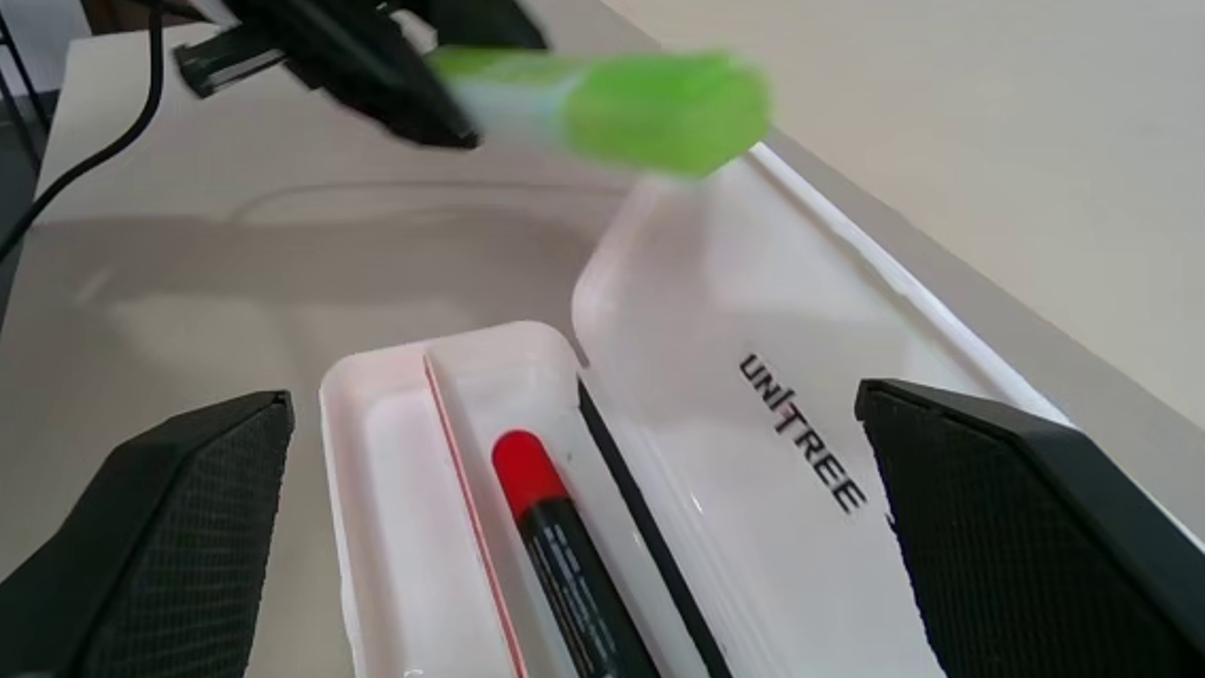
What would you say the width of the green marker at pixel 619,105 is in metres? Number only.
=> 0.021
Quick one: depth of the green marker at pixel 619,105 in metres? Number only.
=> 0.166
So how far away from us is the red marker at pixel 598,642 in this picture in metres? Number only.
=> 0.201
